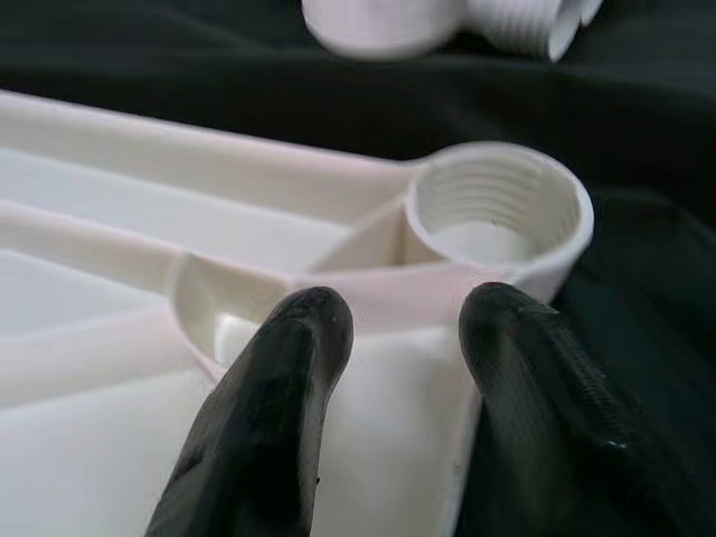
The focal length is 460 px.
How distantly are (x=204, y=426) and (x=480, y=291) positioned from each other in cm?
6.0

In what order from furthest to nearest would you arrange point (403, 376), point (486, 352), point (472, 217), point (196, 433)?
point (472, 217), point (403, 376), point (486, 352), point (196, 433)

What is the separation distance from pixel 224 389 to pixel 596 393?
0.052 m

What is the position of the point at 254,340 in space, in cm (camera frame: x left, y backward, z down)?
(1.8, -7.5, 1.2)

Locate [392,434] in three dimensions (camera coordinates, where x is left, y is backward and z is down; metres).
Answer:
(-0.007, -0.116, 0.043)

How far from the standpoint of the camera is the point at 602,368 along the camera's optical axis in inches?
2.59

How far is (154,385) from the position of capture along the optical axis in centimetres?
14.1

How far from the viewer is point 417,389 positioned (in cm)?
12.2

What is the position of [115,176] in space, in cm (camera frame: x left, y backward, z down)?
(12.2, -22.0, -4.5)

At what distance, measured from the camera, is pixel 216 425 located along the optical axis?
0.060 meters

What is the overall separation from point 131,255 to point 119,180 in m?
0.076

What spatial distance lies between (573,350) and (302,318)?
44 millimetres

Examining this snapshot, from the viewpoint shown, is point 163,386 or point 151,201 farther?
point 151,201

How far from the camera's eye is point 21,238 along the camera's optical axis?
176 mm

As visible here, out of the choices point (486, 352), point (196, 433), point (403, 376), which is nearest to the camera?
point (196, 433)

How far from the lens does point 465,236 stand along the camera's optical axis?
6.45 inches

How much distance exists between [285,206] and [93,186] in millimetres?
99

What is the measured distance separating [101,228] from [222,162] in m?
0.057

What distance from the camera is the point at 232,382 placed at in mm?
66

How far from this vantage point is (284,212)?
198 mm

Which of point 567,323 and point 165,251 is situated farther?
point 165,251

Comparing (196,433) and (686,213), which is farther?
(686,213)

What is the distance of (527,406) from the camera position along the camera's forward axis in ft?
0.222
